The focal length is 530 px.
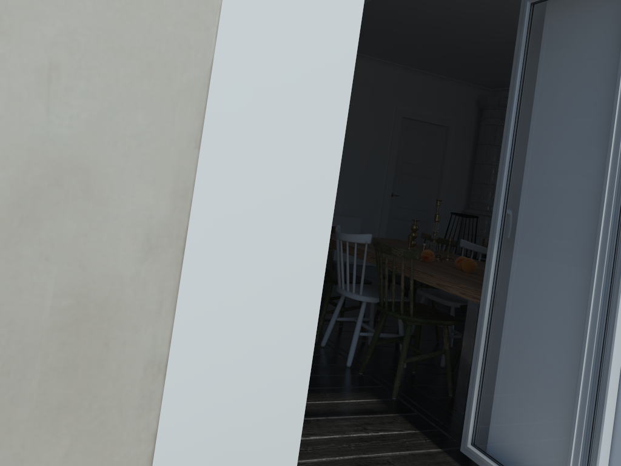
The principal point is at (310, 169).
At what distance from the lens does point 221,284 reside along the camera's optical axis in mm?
1087

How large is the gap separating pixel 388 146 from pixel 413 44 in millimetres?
1806

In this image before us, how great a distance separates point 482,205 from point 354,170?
217 cm

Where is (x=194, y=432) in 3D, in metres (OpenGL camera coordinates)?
(-0.23, -0.53, -1.08)

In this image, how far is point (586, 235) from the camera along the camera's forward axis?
15.4 metres

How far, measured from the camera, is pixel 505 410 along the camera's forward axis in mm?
13905

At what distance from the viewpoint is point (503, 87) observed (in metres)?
8.60

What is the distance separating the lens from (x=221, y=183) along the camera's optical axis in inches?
42.6

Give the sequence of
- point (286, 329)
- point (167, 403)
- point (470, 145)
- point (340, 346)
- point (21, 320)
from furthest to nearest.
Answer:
1. point (470, 145)
2. point (340, 346)
3. point (286, 329)
4. point (167, 403)
5. point (21, 320)

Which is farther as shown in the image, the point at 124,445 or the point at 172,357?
the point at 172,357

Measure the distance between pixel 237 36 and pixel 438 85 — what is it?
791cm

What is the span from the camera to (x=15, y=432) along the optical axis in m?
0.86

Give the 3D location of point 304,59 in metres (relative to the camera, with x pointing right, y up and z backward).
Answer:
(-0.01, 0.23, -1.15)

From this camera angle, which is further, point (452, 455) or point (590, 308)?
point (452, 455)

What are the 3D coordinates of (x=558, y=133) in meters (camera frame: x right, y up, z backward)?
(7.29, 1.04, -15.70)

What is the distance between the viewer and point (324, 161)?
1.17 meters

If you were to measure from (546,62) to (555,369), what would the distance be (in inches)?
341

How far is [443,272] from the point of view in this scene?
2997 mm

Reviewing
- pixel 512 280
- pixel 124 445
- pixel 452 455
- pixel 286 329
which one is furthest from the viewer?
pixel 512 280

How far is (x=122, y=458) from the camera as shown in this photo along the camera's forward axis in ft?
3.06

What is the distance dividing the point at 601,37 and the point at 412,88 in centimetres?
1046

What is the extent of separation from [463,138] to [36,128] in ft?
28.0

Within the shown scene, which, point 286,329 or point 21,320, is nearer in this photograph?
point 21,320
